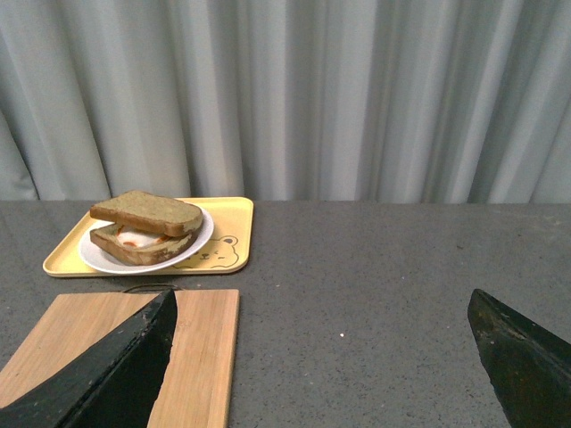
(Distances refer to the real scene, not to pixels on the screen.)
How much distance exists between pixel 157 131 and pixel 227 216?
0.204 metres

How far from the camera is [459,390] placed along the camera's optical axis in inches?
14.18

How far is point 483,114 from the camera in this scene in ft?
2.082

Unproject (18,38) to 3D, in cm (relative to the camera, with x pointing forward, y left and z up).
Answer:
(55.8, 42.4, 28.5)

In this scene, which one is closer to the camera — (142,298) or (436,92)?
(142,298)

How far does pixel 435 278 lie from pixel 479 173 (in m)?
0.327

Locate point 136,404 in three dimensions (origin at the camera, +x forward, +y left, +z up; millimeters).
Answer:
(79, 33, -42)

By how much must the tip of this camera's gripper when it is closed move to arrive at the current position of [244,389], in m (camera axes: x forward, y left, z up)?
(0.262, 0.051, -0.153)

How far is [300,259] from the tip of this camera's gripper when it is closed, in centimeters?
45.6

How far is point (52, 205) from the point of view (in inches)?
28.48

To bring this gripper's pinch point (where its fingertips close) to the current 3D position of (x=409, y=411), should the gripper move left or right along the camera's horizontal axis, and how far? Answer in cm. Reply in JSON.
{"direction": "right", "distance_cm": 11.2}

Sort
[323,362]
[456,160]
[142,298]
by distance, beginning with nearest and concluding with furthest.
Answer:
[323,362], [142,298], [456,160]

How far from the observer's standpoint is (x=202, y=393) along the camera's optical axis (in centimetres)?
34.5

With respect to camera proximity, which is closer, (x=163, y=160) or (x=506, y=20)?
(x=506, y=20)

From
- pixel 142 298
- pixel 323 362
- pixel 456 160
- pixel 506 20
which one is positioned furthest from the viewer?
pixel 456 160

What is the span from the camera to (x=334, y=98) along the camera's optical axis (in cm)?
65.7

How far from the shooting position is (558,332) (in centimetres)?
42.7

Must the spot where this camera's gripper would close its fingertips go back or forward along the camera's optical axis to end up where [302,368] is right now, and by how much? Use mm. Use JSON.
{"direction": "forward", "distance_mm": 283}

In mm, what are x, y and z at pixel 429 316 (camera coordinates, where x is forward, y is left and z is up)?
(450, -183, -124)

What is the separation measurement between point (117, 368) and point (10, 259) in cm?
64.7

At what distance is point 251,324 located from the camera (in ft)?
1.441

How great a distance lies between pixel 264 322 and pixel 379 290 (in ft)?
0.550

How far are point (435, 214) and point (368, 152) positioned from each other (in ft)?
0.581

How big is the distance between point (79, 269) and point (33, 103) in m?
0.313

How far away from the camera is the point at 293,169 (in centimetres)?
72.1

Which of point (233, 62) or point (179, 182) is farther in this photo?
point (179, 182)

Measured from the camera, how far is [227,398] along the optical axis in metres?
0.345
